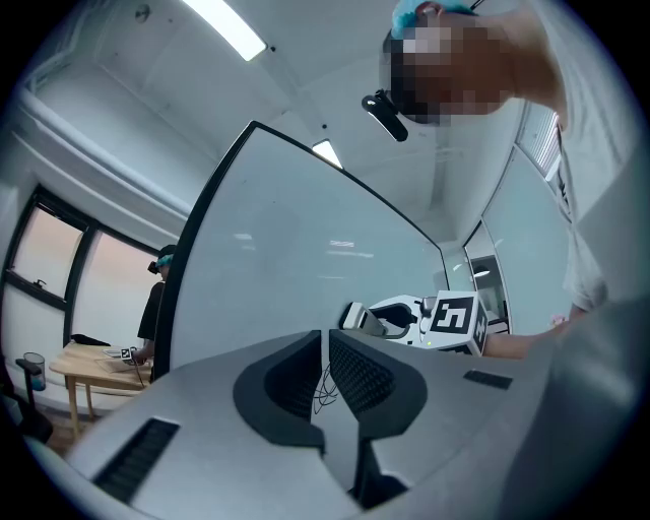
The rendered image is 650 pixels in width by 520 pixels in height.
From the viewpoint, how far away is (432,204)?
2717 millimetres

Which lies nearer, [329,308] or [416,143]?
[329,308]

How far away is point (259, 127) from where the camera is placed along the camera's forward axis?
294mm

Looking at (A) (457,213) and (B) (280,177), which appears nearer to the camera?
(B) (280,177)

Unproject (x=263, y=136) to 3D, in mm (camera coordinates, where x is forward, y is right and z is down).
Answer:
(294, -147, -293)

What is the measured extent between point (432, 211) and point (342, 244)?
139.56 inches

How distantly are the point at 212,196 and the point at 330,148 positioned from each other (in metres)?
1.591

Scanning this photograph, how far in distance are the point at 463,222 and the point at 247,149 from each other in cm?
306.3

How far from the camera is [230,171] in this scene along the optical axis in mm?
226

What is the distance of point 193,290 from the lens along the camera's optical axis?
0.156 metres

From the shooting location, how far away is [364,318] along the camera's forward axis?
10.28 inches

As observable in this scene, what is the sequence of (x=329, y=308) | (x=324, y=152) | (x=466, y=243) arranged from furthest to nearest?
(x=466, y=243) > (x=324, y=152) > (x=329, y=308)

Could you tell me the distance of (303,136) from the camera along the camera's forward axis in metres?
1.653

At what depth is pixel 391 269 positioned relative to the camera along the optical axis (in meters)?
0.435

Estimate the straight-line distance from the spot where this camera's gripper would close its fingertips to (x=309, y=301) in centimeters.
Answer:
14.7

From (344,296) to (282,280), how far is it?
0.130 m

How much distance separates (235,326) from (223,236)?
0.419 ft

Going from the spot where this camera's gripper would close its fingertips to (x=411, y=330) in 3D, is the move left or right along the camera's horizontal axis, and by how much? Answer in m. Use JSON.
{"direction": "right", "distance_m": 0.126}

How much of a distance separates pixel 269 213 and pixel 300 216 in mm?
61

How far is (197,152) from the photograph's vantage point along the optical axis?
4.668 ft

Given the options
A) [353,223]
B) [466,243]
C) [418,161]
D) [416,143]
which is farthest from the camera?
[466,243]

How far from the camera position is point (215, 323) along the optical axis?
0.162m

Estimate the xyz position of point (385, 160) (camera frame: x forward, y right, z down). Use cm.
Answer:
(201.8, 91.5, -149.7)

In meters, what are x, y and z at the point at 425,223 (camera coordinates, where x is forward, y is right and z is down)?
(2.887, 2.118, -0.748)

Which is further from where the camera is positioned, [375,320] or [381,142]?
[381,142]

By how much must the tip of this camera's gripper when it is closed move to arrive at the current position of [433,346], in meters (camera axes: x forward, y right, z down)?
(0.049, 0.132, 0.061)

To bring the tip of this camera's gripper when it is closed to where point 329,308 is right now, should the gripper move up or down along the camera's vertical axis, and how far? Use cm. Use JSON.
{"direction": "down", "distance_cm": 3.6}
